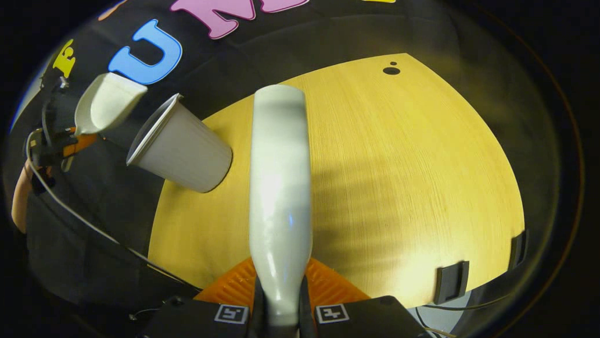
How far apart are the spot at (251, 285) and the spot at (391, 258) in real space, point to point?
23.6 cm.
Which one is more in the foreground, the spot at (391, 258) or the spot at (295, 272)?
The spot at (295, 272).
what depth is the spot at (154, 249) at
42.8 cm.
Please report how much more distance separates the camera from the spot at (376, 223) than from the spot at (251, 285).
18.4 cm.
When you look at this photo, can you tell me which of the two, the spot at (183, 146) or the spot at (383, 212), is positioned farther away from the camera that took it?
The spot at (183, 146).
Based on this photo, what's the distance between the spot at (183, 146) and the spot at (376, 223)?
40.0 cm.
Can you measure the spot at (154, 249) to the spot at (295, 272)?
64.4 cm.
